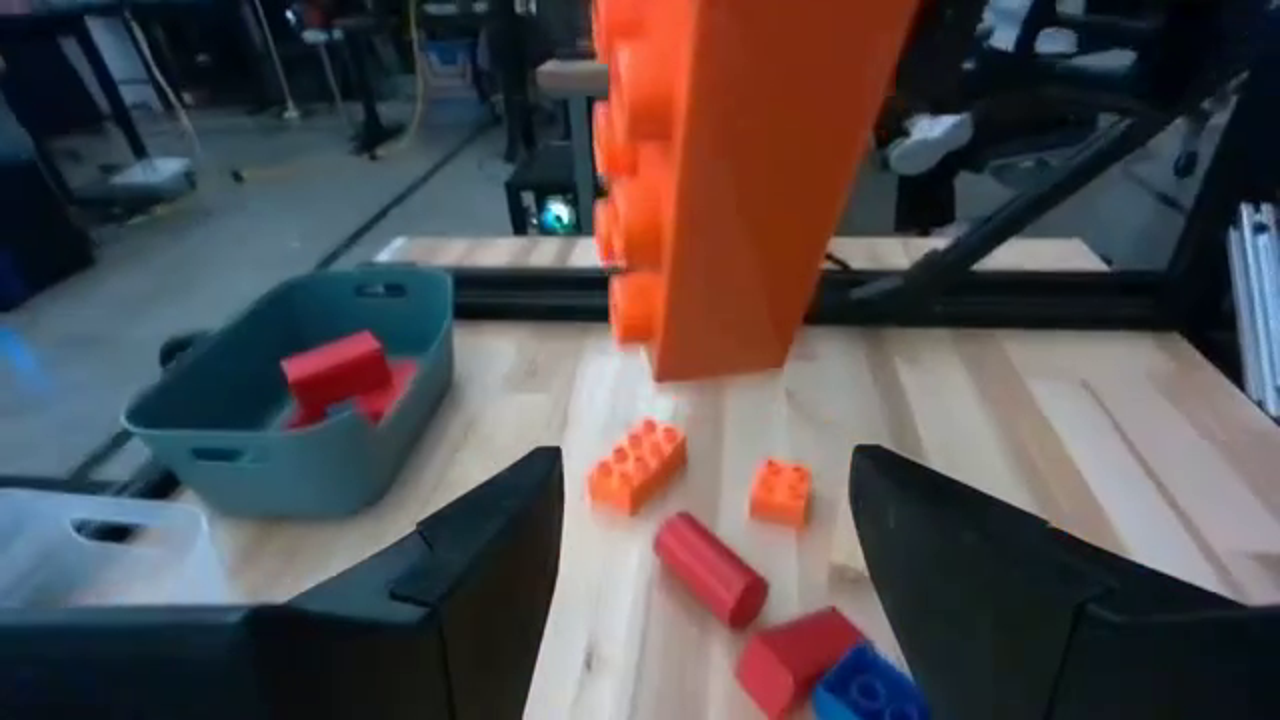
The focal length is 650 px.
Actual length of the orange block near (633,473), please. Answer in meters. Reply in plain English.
Around 0.069 m, longest side.

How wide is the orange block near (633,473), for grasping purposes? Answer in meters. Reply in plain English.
roughly 0.039 m

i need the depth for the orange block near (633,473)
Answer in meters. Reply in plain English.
0.392 m from the camera.

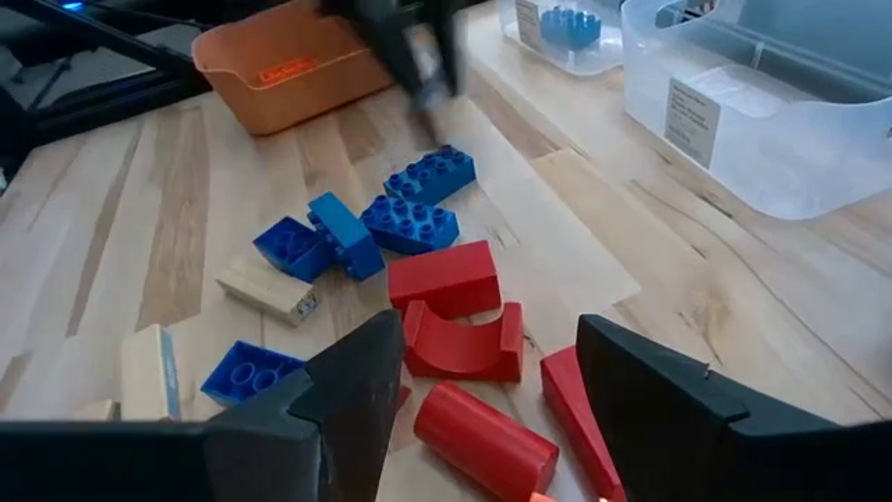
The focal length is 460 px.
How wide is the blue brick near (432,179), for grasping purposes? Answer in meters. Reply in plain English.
roughly 0.034 m

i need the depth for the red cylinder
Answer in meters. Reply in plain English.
0.188 m from the camera.

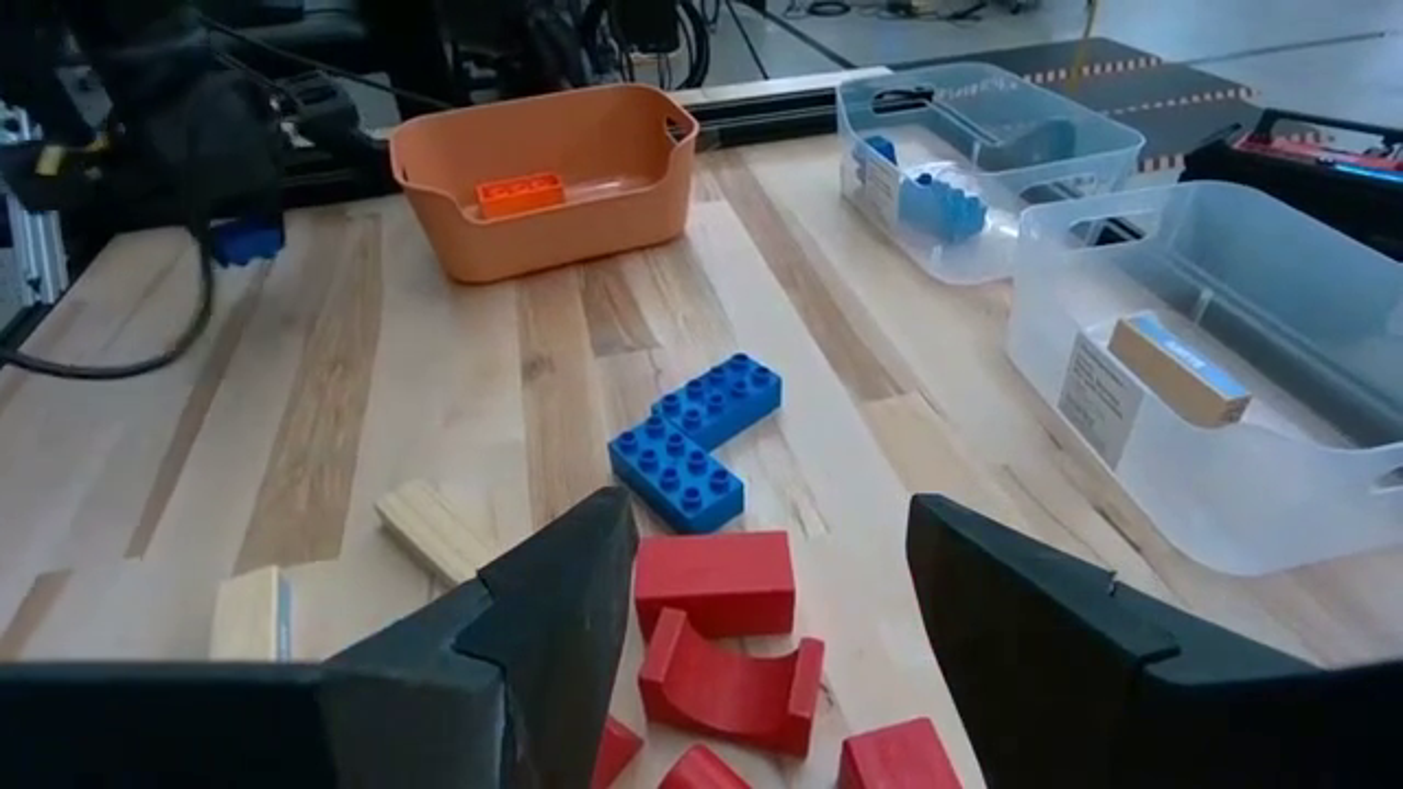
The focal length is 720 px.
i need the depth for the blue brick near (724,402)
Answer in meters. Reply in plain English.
0.366 m from the camera.

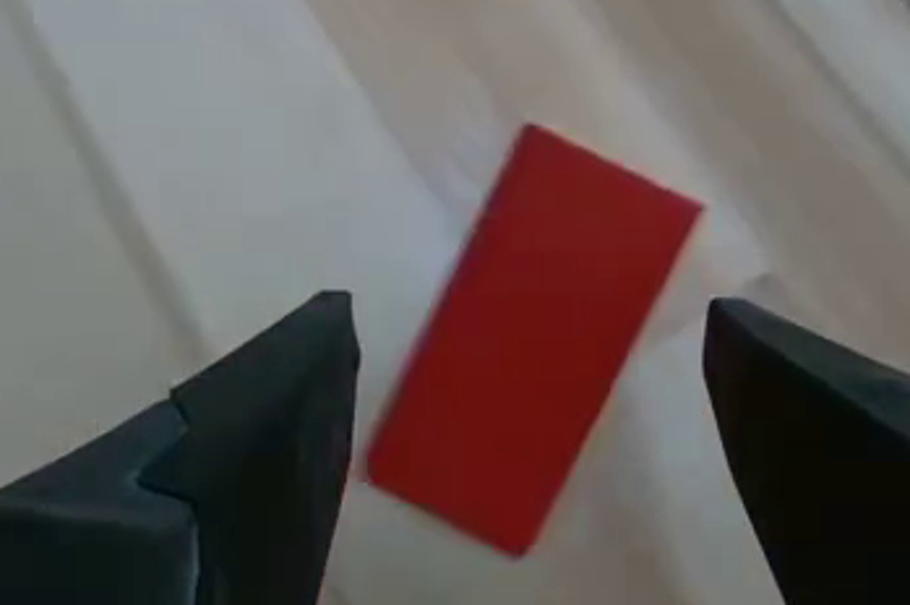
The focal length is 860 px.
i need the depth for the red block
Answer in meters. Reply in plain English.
0.126 m from the camera.

